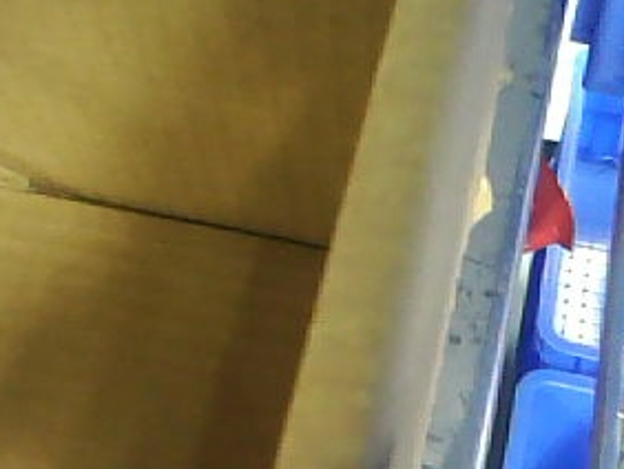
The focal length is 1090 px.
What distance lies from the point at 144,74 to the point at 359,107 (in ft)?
0.175

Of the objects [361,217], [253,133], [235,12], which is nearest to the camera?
[361,217]

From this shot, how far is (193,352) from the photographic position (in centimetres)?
30.9

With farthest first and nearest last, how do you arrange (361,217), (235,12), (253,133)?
(253,133) > (235,12) > (361,217)

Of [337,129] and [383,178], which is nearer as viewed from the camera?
[383,178]

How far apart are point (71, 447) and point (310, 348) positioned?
20.0 cm

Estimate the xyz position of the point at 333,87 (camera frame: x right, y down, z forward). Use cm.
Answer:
(0.5, -3.5, 25.8)

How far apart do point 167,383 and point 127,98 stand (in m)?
0.081

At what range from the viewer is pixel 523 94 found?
51.0 centimetres

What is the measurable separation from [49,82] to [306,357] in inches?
7.53

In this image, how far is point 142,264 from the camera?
32.3 cm

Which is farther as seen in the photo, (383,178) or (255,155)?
(255,155)

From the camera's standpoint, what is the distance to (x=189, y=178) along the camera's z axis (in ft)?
0.993

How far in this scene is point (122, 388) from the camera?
29.8 centimetres

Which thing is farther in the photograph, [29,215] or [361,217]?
[29,215]

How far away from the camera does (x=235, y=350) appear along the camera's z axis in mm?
321

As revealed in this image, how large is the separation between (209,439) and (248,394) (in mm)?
23

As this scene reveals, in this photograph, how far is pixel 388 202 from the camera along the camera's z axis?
11.1 centimetres

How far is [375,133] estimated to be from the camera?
0.378 ft

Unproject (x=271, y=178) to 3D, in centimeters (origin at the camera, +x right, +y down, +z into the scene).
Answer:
(-1.1, -1.5, 29.8)

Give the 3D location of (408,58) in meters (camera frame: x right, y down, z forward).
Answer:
(0.010, -0.019, 0.118)

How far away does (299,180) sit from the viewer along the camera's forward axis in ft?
0.982

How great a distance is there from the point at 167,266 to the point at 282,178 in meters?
0.050
